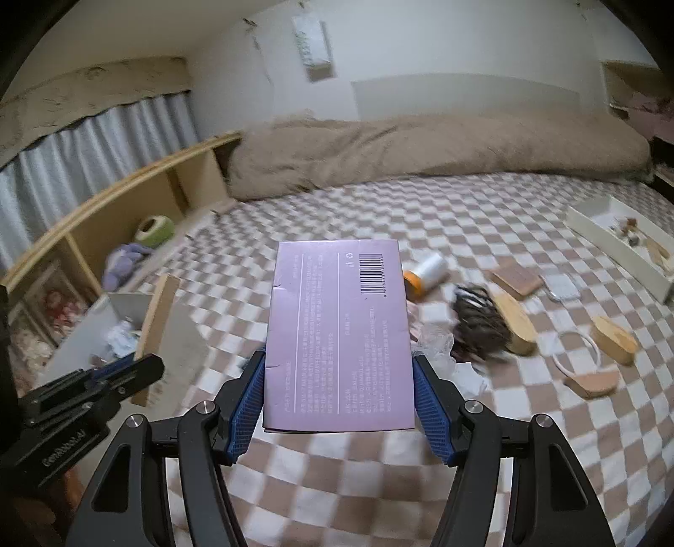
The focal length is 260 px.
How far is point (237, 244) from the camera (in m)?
0.671
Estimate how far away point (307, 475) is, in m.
0.208
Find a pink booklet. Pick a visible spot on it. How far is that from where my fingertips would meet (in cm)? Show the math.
Where the fingertips would meet: at (341, 361), depth ≈ 12.9 cm
Pink booklet: at (338, 365), depth ≈ 10.5 cm
Ahead = object depth - fingertip depth = 10.5 - 12.9 = -2.4 cm
Right of the fingertips ≈ -0.2 cm
Down from the fingertips ≈ -0.5 cm
Total distance = √(ahead² + right² + down²) = √((-2.4)² + (-0.2)² + (-0.5)²) = 2.5 cm
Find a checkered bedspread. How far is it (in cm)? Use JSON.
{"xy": [338, 489], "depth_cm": 19.1}
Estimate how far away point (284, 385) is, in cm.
10.2
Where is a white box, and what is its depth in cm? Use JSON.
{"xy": [183, 350], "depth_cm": 31.7}
